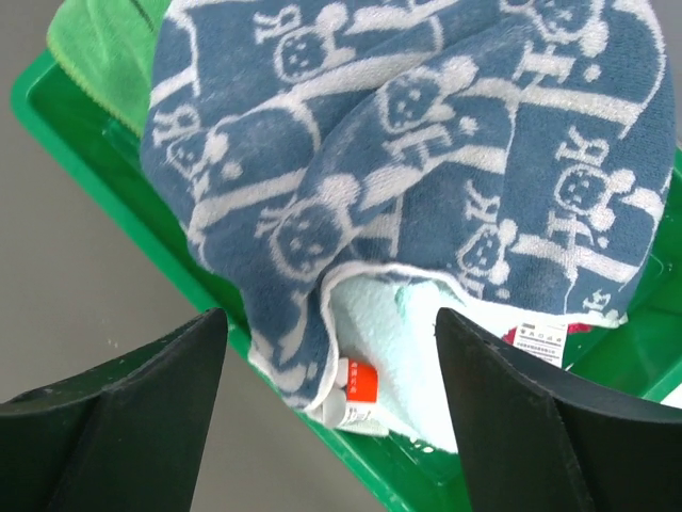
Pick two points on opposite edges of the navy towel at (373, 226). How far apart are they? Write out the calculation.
Real size: about 24.9 cm
Endpoints: (180, 226), (658, 226)
Size in the image = 658 - 180 = 478 px
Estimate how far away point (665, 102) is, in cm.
19.1
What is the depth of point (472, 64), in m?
0.158
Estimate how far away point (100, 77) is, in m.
0.233
